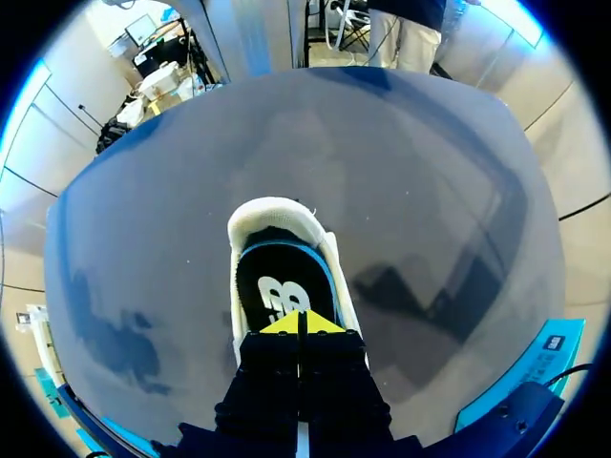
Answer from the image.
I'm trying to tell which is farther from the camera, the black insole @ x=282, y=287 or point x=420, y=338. Point x=420, y=338
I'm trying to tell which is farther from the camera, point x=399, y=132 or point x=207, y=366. Point x=399, y=132
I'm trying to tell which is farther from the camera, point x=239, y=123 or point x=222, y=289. Point x=239, y=123
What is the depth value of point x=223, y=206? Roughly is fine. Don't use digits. Twenty-two centimetres
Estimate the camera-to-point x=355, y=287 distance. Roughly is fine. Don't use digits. Twenty centimetres
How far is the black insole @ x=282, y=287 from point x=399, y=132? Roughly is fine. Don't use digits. Twenty-seven centimetres
